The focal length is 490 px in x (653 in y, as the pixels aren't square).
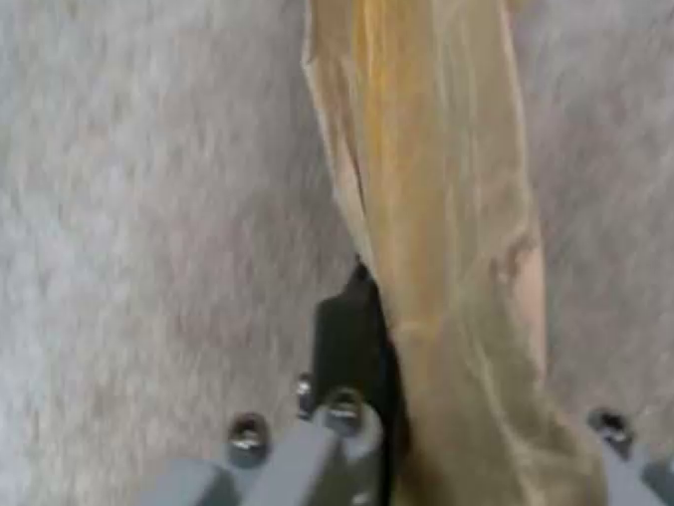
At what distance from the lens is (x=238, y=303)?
16.1 centimetres

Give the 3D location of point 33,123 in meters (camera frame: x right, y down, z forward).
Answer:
(-0.112, -0.036, 0.183)

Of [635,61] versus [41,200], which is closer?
[635,61]

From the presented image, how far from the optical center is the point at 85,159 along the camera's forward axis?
0.582 feet

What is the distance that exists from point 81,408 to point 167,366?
0.107ft

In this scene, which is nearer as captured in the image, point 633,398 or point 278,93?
point 633,398

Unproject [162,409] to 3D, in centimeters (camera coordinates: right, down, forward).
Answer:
(-5.7, 3.9, 15.9)

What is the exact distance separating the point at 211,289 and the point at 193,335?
1.3 cm

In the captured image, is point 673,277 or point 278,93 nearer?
point 673,277

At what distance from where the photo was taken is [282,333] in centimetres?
15.7

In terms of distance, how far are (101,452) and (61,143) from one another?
8.5 cm

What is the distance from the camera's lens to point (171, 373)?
0.527ft

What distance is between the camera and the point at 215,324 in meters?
0.16

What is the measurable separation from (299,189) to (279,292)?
0.087 ft

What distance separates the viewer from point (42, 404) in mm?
166

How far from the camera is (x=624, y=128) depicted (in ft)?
0.49

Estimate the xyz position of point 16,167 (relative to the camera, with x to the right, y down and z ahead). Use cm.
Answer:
(-11.8, -2.3, 18.2)

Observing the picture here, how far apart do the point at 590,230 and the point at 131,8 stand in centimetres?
16.9

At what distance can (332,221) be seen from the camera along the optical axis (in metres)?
0.16

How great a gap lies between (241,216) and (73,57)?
0.268 ft

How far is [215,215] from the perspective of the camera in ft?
0.55
